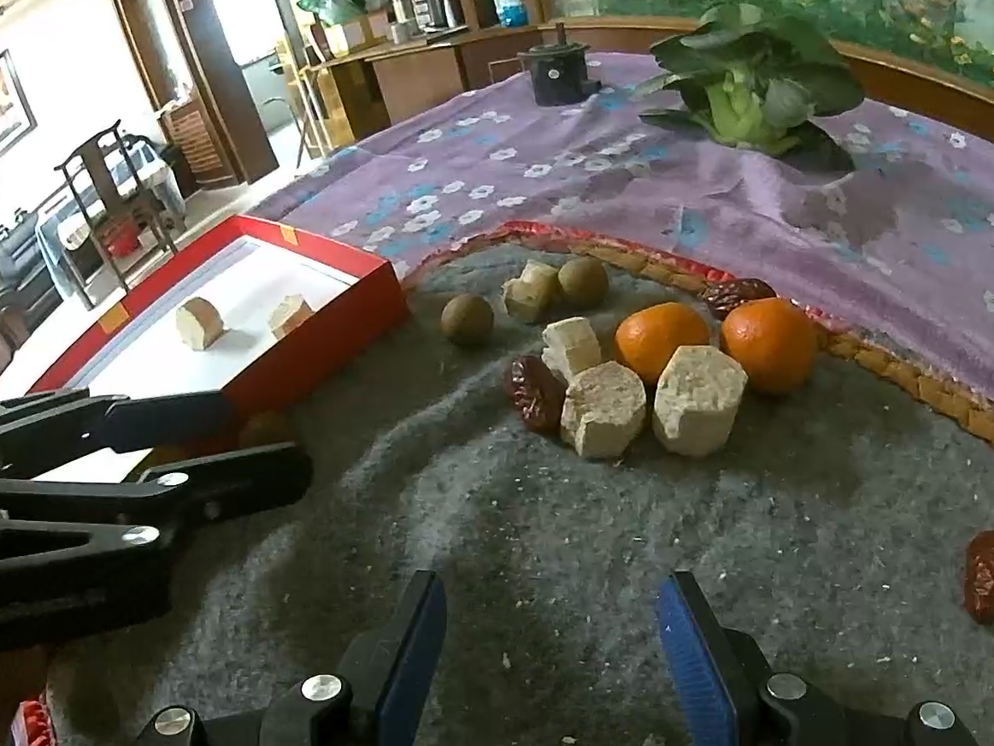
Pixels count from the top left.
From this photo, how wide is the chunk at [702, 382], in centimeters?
2.6 cm.
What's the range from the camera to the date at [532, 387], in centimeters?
18.3 cm.
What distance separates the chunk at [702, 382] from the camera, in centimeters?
15.3 cm.
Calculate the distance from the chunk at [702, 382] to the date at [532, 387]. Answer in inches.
2.4 in.
